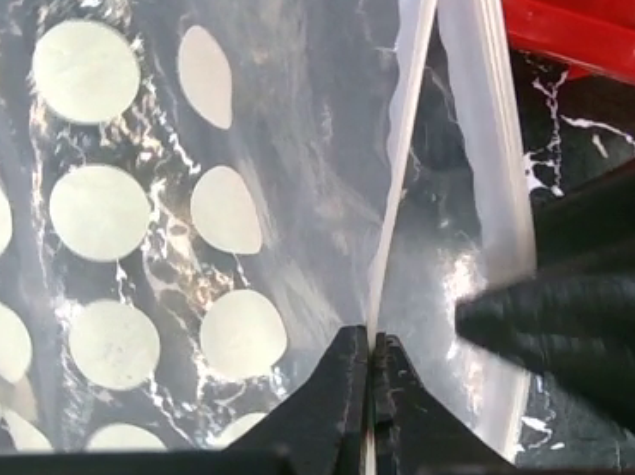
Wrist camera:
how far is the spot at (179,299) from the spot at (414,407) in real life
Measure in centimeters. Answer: Around 18.5 centimeters, point to point.
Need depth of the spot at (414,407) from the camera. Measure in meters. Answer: Close to 0.099 meters.
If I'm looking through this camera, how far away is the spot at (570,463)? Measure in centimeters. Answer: That's 30.5 centimeters.
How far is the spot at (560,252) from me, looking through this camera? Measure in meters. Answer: I'd say 0.161 meters.
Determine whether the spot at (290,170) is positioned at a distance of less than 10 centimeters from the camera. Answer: Nope
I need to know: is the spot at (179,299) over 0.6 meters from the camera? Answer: Nope
